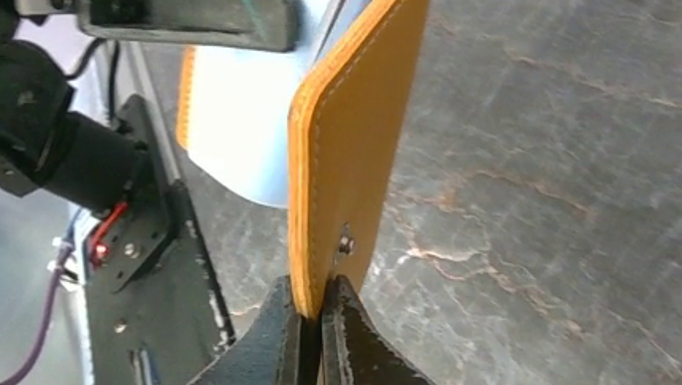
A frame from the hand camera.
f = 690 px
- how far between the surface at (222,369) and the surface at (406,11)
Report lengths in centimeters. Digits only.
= 6.6
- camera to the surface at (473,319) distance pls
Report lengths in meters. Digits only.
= 0.269
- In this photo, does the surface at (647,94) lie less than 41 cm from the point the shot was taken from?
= Yes
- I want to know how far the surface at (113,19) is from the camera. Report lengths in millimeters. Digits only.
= 212
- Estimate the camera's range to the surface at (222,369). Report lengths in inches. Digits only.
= 3.6
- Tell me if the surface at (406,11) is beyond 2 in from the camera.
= Yes
